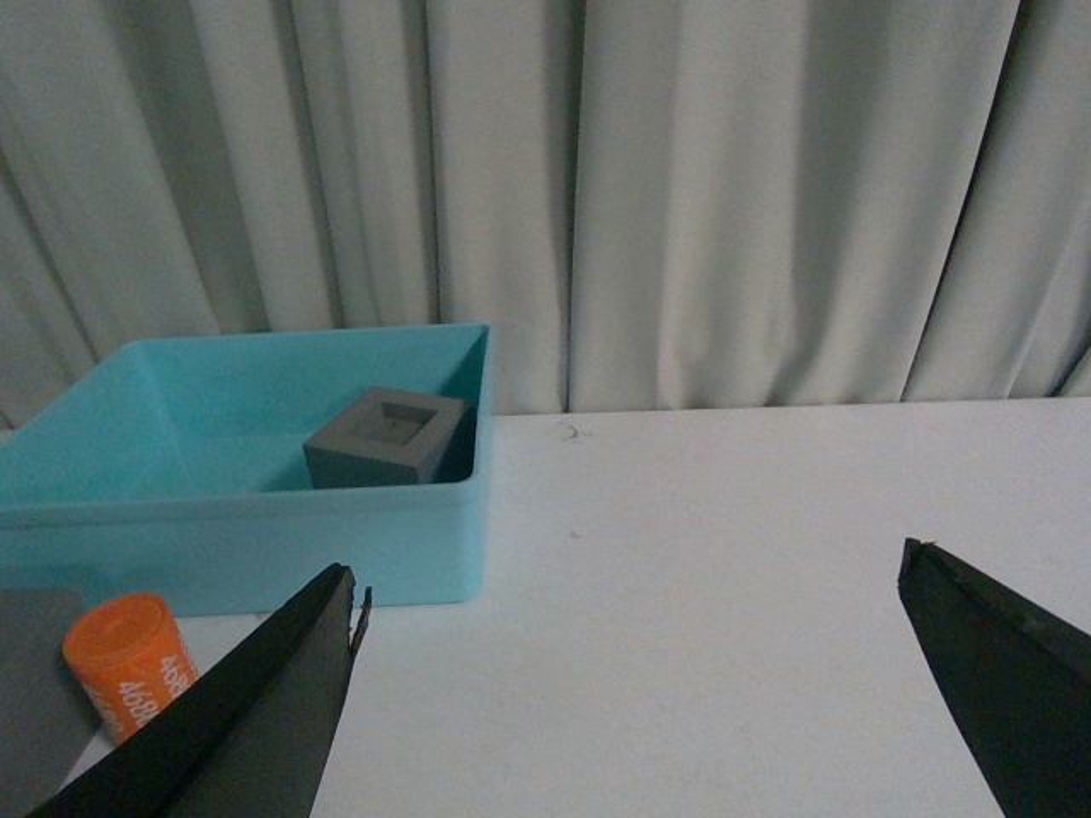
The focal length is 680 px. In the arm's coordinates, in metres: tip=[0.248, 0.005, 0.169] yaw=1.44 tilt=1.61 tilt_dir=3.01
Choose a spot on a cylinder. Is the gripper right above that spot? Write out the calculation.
Cylinder: at (135, 667)
Spot straight below the gripper: below the image
Offset right in the image ≈ -0.208 m
Offset up in the image ≈ 0.146 m
Image right, in the arm's axes = (cos(yaw), sin(yaw)) = (cos(1.44), sin(1.44)) = (0.130, 0.991)
Image up, in the arm's axes = (-sin(yaw), cos(yaw)) = (-0.991, 0.130)
Move = offset right × image right + offset up × image up = -0.208 × (0.130, 0.991) + 0.146 × (-0.991, 0.130) = (-0.172, -0.187) m
Goal = tip + move = (0.248, 0.005) + (-0.172, -0.187) = (0.076, -0.182) m
Distance to move = √((-0.172)² + (-0.187)²) = 0.254 m
Lined up (within 0.02 m)? 0.254 ≥ 0.02, so no
